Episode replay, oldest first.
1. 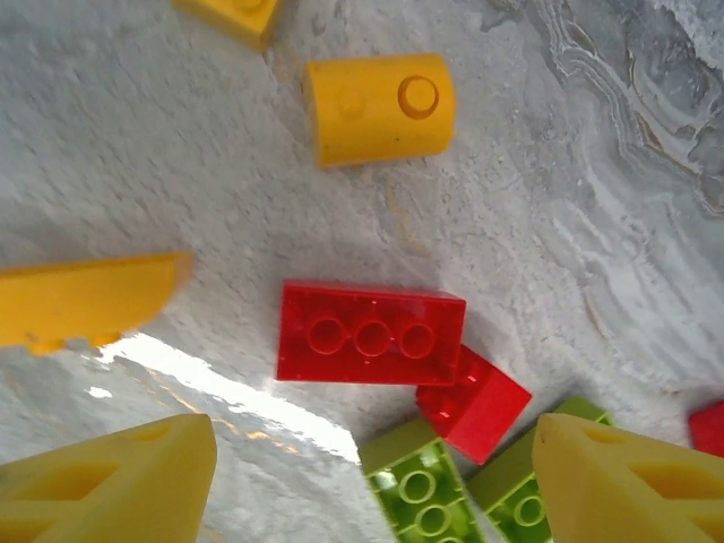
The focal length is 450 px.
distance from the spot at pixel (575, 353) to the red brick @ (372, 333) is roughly 0.10 m
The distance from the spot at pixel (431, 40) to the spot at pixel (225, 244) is 0.11 m.
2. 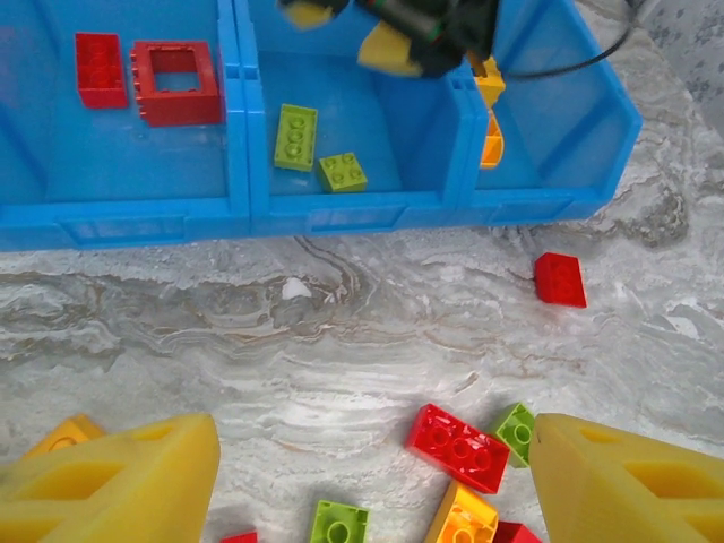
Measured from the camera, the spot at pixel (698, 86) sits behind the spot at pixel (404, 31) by 0.44 m.
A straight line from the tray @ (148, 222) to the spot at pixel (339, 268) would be 0.14 m long.
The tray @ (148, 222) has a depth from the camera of 0.28 m.
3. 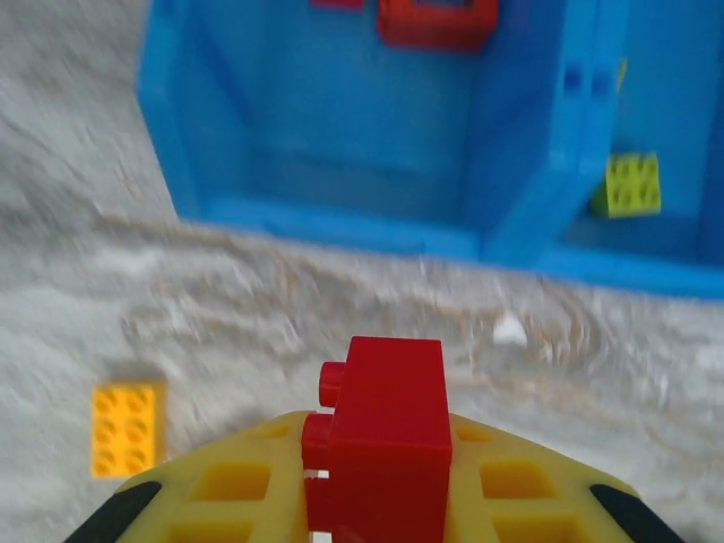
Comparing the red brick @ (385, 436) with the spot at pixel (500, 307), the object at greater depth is the spot at pixel (500, 307).
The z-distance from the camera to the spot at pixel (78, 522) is 0.25 m.
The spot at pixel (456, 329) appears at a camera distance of 0.26 m.
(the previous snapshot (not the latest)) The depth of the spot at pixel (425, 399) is 0.32 m.
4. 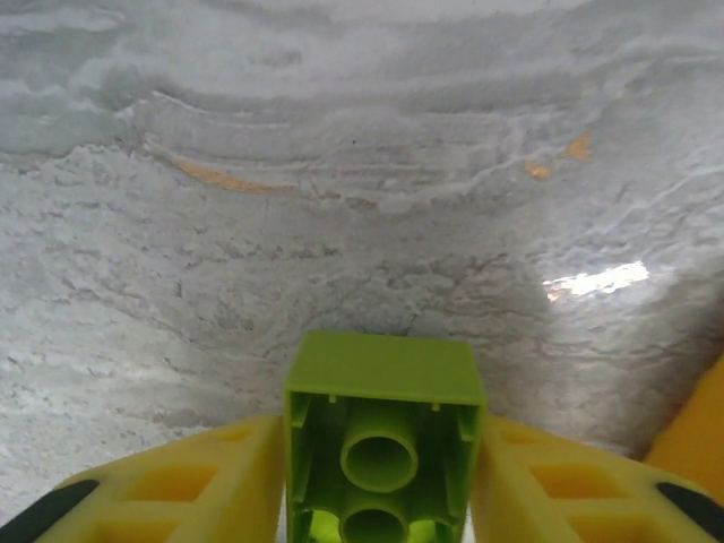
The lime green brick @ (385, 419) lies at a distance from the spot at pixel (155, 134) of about 0.06 m.
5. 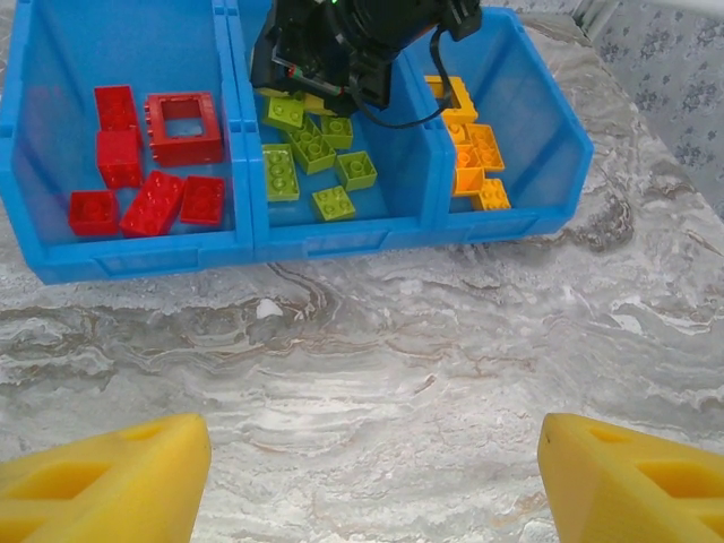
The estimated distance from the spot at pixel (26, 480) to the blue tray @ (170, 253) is 0.28 m.
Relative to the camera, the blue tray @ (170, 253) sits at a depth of 0.33 m.
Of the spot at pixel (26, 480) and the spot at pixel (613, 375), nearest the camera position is the spot at pixel (26, 480).
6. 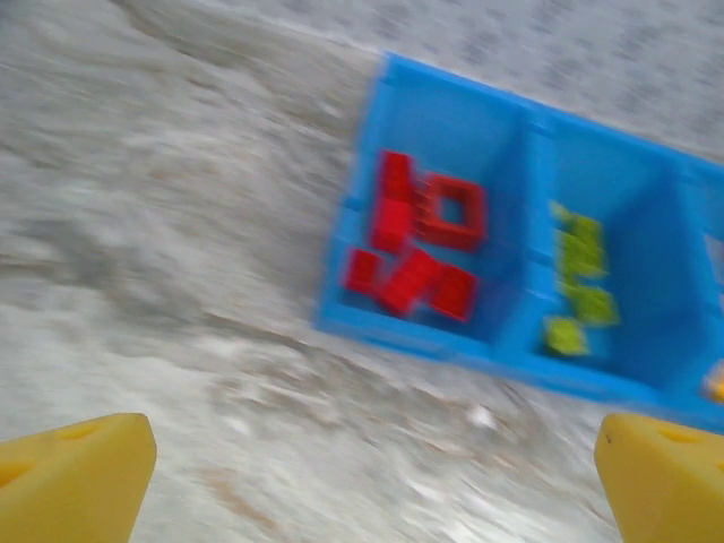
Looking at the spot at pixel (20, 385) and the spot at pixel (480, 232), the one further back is the spot at pixel (480, 232).
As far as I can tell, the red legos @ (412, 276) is 0.40 m from the camera.
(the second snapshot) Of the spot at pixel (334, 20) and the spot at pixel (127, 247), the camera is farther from the spot at pixel (334, 20).
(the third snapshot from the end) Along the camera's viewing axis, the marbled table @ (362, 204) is 0.08 m out.
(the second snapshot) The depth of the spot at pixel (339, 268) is 0.35 m.
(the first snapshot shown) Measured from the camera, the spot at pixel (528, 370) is 0.19 m away.
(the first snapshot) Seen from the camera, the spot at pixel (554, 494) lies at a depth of 0.08 m.
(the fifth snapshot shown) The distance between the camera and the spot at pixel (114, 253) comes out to 0.31 m.
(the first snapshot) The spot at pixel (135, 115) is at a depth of 0.15 m.
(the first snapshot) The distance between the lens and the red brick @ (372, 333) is 0.15 m.
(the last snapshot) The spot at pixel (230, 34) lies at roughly 0.52 m from the camera.
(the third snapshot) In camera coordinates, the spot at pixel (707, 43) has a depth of 0.27 m.
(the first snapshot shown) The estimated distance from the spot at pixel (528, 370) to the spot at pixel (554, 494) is 0.11 m.
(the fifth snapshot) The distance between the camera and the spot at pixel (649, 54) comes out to 0.69 m.
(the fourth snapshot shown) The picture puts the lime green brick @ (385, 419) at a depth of 0.08 m.
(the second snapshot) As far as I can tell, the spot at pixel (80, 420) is 0.25 m from the camera.
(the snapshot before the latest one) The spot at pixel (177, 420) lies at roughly 0.08 m from the camera.
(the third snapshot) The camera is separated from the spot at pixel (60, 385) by 0.25 m.
